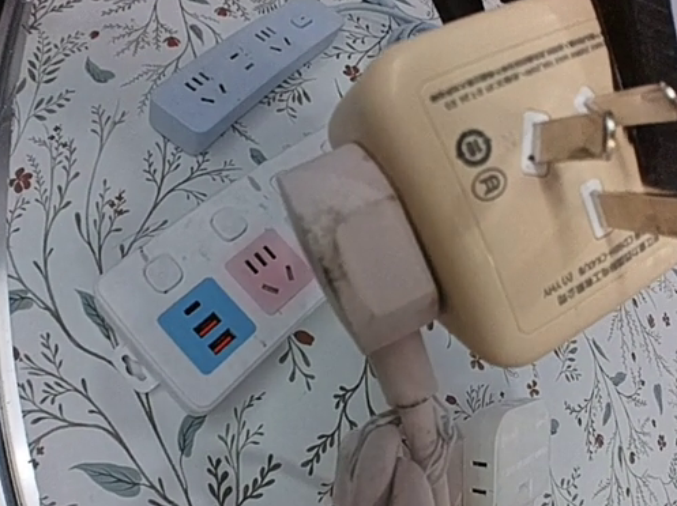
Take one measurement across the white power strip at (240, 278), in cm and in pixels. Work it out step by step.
Actual size ≈ 7.6 cm
Opposite edges: (194, 209), (282, 339)
Apparent size = √((282 - 194)² + (339 - 209)²) = 157 px
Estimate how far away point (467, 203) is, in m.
0.064
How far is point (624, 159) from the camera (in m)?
0.067
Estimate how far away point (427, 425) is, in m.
0.072
